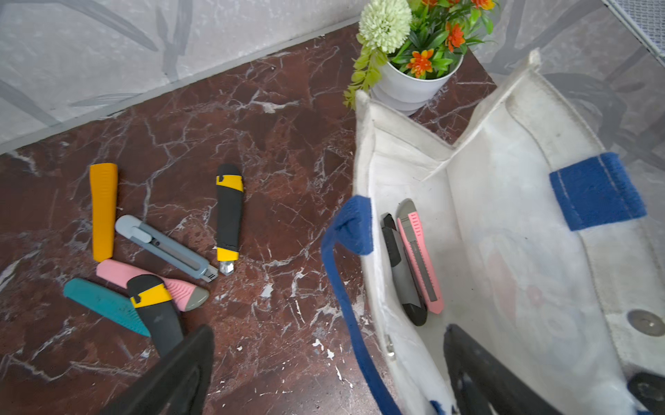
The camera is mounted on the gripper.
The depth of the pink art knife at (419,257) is 0.359 m.
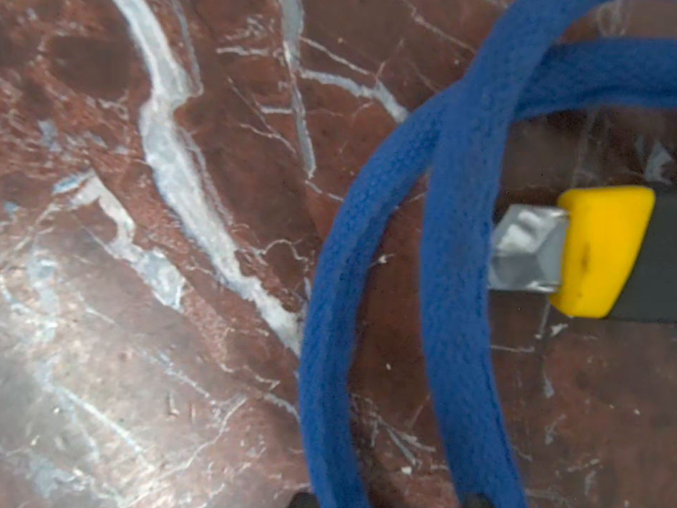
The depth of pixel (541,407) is 0.134 m.
